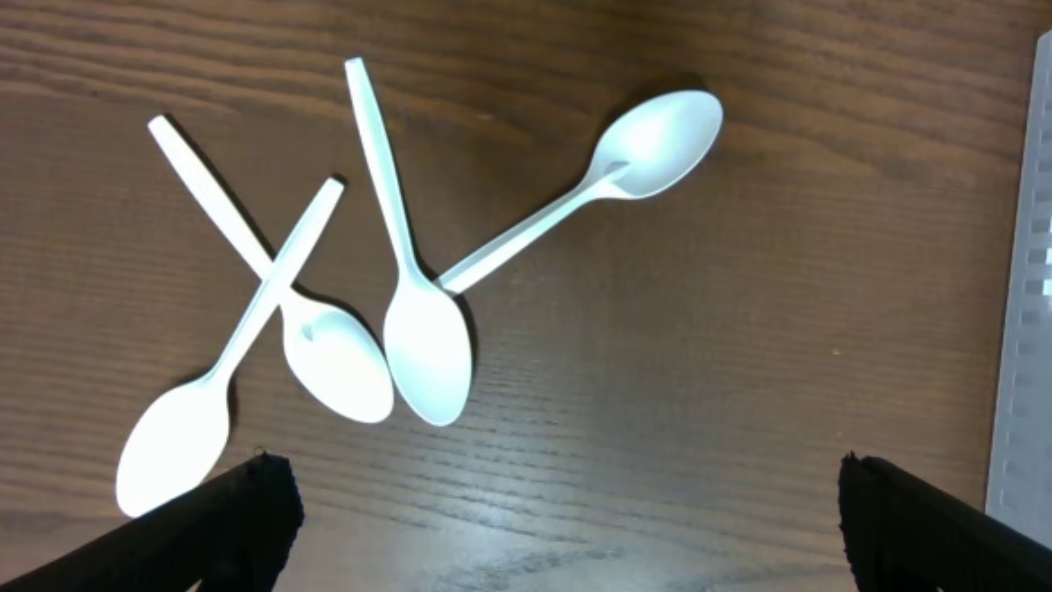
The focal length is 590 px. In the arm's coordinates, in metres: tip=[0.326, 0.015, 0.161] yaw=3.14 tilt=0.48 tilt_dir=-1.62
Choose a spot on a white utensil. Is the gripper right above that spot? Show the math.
White utensil: at (175, 441)
Where the gripper would land: (550, 364)
Offset right in the image ≈ -0.166 m
Offset up in the image ≈ -0.035 m
Image right, in the arm's axes = (cos(yaw), sin(yaw)) = (cos(3.14), sin(3.14)) = (-1.000, 0.002)
Image up, in the arm's axes = (-sin(yaw), cos(yaw)) = (-0.002, -1.000)
Move = offset right × image right + offset up × image up = -0.166 × (-1.000, 0.002) + (-0.035) × (-0.002, -1.000) = (0.166, 0.035) m
Goal = tip + move = (0.326, 0.015) + (0.166, 0.035) = (0.492, 0.050) m
Distance to move = √(0.166² + 0.035²) = 0.170 m
Lined up (within 0.02 m)? 0.170 ≥ 0.02, so no
